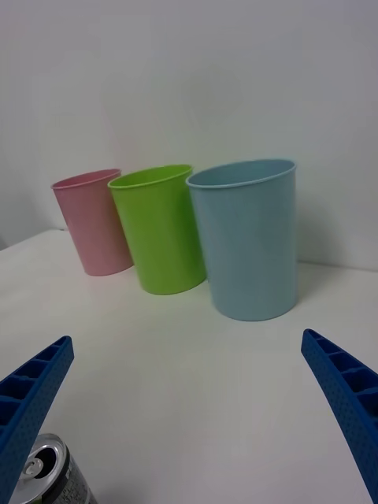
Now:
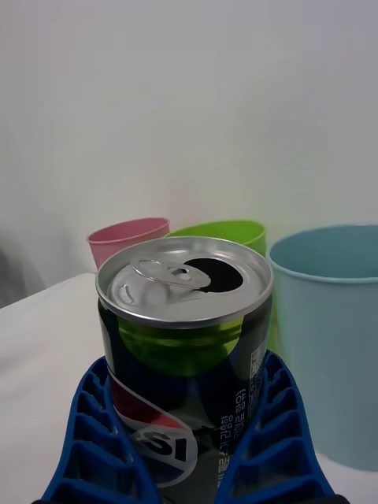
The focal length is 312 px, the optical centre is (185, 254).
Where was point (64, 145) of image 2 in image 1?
[19, 105]
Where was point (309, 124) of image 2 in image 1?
[224, 83]
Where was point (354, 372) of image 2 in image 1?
[243, 251]
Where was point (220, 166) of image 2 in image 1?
[161, 120]
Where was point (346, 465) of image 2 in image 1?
[246, 321]
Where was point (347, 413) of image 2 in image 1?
[242, 282]
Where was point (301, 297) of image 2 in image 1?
[206, 202]
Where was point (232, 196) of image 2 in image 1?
[172, 145]
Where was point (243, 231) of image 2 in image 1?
[179, 171]
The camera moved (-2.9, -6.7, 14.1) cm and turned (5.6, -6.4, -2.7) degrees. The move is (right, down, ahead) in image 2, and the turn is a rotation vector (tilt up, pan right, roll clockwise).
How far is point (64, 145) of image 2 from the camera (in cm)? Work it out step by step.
In image 1: (19, 105)
Lens distortion: small
Without the rotation = (19, 105) rotated by (-5.6, 6.4, 2.7) degrees = (73, 141)
Disparity in x = 73 − 64 = 9 px, too small to triangulate
Depth by eye ≈ 89.0 cm
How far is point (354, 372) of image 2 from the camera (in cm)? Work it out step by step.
In image 1: (243, 251)
Lens distortion: small
Without the rotation = (243, 251) rotated by (-5.6, 6.4, 2.7) degrees = (280, 286)
Disparity in y = 286 − 372 = -86 px
Pixels from centre = 286 − 254 = 32 px
Depth = (focal length × move down − pixels from centre × move ahead) / disparity = (312 × (-6.7) − 32 × 14.1) / (-86) = (-2090.4 − 451.2) / (-86) = -2541.6 / (-86) = 29.6 cm
